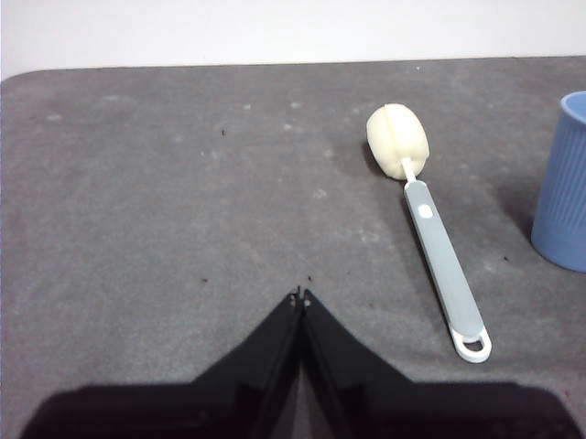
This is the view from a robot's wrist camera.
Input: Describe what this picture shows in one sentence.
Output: A cleaning brush with a cream head and a grey handle lies on a dark grey surface near a partly visible blue cup, with a black gripper at the bottom of the view.
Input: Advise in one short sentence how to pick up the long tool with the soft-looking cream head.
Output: Grip it across the middle of its grey handle, so the cream head isn't squashed.
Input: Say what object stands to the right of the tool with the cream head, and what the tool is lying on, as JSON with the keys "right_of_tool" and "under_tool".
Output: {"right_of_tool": "blue cup", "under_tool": "dark grey surface"}
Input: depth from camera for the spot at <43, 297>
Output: It's 272 mm away.
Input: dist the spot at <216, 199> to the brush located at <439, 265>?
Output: Straight line: 196 mm.
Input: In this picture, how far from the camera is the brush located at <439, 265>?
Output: It's about 280 mm away.
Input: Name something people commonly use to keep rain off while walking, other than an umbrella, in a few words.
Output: A hooded raincoat
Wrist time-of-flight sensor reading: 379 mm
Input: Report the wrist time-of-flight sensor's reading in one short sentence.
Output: The wrist time-of-flight sensor reads 379 mm.
